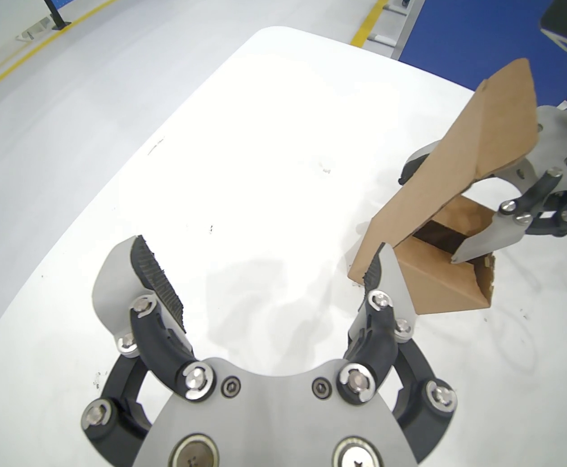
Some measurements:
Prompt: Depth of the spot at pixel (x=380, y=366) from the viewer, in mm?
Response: Maybe 66 millimetres.

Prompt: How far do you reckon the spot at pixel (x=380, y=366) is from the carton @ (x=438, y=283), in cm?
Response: Around 11.9 centimetres, point to point.

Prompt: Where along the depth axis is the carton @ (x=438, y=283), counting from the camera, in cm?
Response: Somewhere near 15.3 centimetres.

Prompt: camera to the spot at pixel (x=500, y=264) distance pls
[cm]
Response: Depth: 24.2 centimetres.

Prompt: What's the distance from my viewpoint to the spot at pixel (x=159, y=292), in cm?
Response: The camera is 8.4 centimetres from the spot at pixel (x=159, y=292).

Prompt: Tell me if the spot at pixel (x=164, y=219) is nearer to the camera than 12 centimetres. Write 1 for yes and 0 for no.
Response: 0

